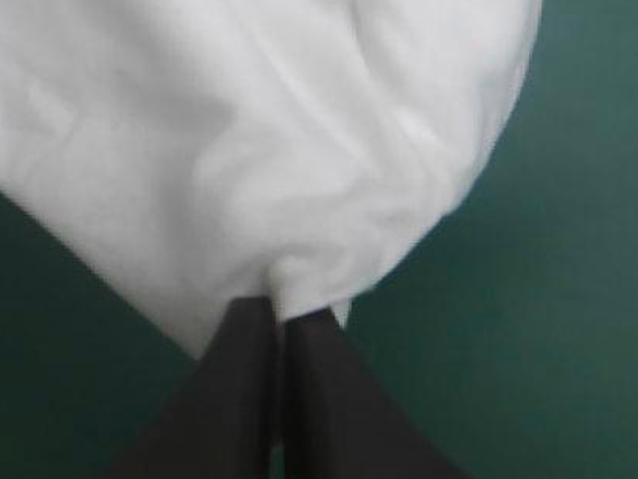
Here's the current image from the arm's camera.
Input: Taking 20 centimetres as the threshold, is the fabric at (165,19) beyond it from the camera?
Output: No
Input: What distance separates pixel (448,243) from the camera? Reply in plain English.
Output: Estimated at 18.8 centimetres.
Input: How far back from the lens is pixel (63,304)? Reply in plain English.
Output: 19.5 centimetres, roughly.
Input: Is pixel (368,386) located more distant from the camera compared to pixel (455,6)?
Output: No
